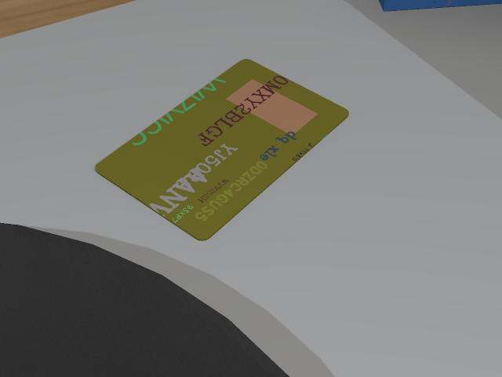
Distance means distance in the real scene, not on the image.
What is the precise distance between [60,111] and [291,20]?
0.364ft

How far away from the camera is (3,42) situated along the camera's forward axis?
33.6 centimetres

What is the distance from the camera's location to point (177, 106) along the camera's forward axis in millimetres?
307

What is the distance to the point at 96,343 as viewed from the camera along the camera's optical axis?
0.204 meters

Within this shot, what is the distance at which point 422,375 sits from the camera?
22.7 cm

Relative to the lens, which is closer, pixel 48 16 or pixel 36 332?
pixel 36 332

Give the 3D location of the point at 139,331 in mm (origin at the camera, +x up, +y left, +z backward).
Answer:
(-36, 28, -198)

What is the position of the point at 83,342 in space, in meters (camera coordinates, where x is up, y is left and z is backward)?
(-0.040, 0.044, -0.206)

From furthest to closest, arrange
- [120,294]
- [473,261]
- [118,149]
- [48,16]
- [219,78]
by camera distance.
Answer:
[48,16]
[219,78]
[118,149]
[473,261]
[120,294]

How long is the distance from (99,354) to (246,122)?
0.124 m

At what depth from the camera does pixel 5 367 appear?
0.705ft

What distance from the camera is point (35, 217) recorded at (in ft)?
0.878

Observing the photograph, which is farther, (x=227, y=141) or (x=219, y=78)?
(x=219, y=78)

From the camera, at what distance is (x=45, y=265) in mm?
204

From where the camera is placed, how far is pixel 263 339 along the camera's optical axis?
0.235 meters

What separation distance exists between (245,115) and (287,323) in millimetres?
95

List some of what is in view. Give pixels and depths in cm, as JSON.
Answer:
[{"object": "card", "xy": [221, 147], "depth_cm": 29.1}]
